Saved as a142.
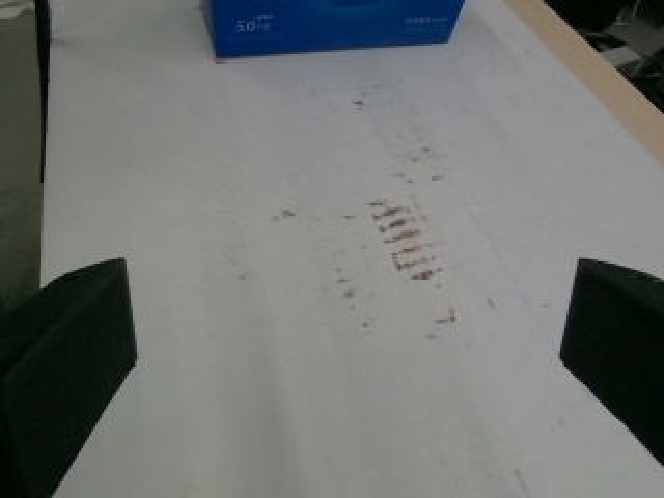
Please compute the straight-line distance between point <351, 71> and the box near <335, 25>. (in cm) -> about 4.4 centimetres
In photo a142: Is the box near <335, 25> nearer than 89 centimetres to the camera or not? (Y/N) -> Y
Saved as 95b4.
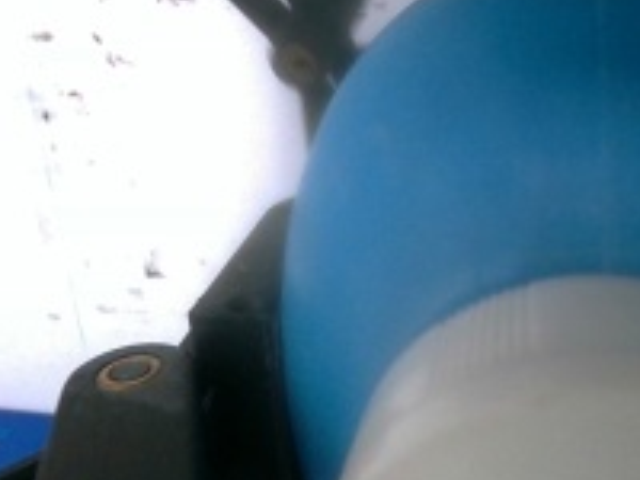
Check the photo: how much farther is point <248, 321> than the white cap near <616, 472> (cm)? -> about 4.3 centimetres
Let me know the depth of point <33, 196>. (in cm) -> about 32.1 centimetres
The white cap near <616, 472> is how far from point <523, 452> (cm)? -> about 0.7 centimetres
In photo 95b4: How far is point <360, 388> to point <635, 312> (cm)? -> about 3.4 centimetres
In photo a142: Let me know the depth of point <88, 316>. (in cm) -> about 7.3 centimetres
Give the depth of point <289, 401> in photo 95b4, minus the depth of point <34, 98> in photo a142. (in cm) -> -115.9 centimetres
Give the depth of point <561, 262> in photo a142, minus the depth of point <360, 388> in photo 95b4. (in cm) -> 25.1 centimetres
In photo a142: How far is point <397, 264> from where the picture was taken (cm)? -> about 30.9 centimetres
